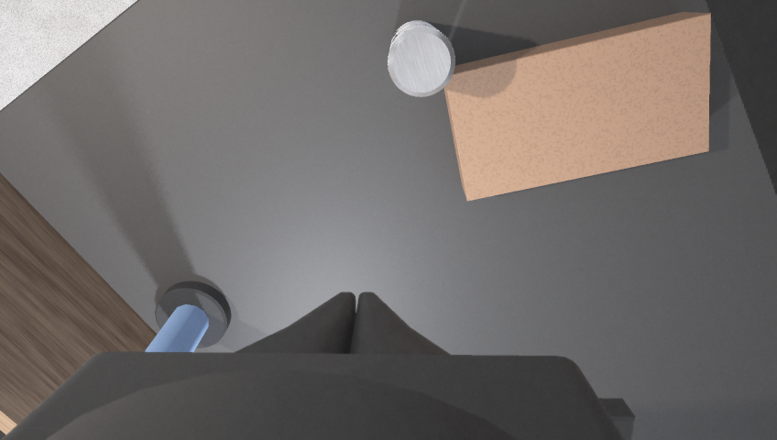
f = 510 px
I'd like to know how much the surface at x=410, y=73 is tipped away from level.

0 degrees

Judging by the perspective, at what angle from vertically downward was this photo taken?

23 degrees

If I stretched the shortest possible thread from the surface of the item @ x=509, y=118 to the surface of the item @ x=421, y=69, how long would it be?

0.6 centimeters

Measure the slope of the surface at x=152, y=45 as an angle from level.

0 degrees

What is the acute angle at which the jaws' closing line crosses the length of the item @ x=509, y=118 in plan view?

13 degrees

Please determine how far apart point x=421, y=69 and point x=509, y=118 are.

13.4 centimeters

